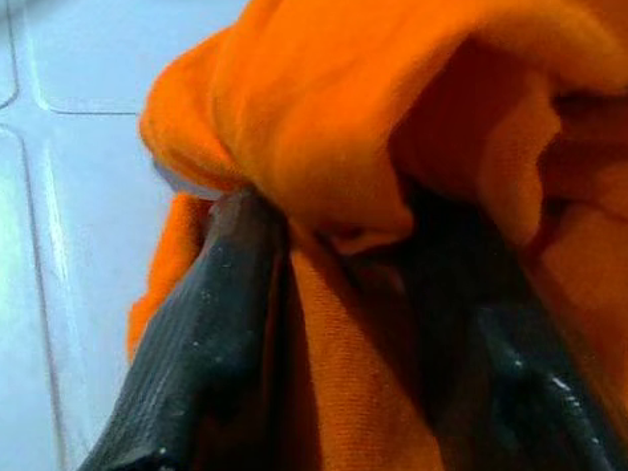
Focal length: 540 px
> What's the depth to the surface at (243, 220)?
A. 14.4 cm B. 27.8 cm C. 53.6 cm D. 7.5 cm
D
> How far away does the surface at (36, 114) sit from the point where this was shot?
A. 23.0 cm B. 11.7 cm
B
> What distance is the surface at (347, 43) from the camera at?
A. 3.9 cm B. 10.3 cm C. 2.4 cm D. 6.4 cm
D
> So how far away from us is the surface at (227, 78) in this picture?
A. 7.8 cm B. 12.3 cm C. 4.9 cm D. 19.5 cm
A
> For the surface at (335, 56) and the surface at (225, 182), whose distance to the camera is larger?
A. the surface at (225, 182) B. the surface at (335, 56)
A
